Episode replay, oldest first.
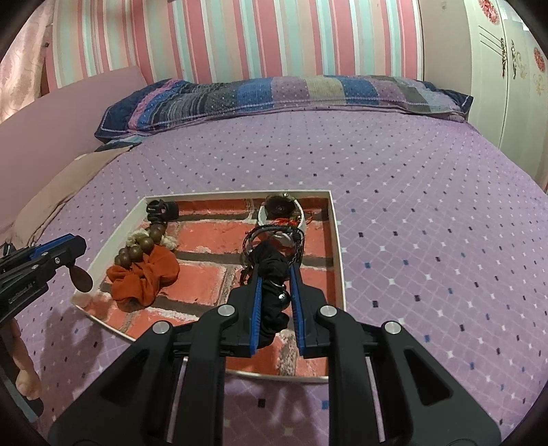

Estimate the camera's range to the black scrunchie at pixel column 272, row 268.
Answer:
4.6 inches
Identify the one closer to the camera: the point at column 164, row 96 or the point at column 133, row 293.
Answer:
the point at column 133, row 293
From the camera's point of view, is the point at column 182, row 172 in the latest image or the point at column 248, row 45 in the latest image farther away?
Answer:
the point at column 248, row 45 in the latest image
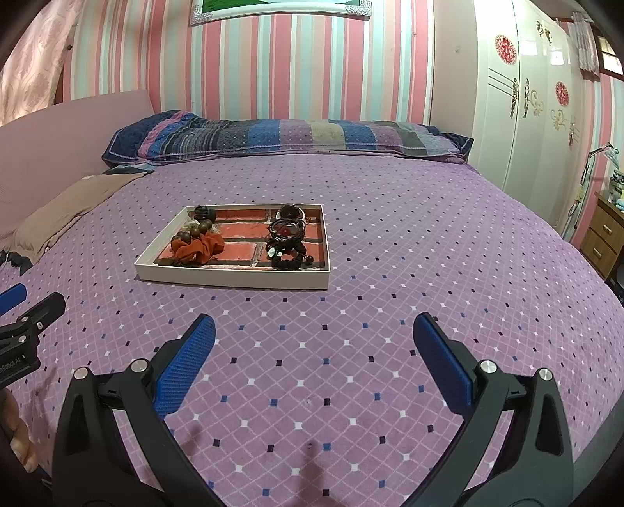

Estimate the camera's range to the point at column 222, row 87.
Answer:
56.3 inches
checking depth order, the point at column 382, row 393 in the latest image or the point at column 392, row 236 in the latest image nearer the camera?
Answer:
the point at column 382, row 393 in the latest image
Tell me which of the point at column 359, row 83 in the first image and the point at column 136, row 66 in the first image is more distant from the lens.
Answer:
the point at column 136, row 66 in the first image
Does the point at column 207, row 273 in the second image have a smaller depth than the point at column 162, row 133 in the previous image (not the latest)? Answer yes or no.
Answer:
yes
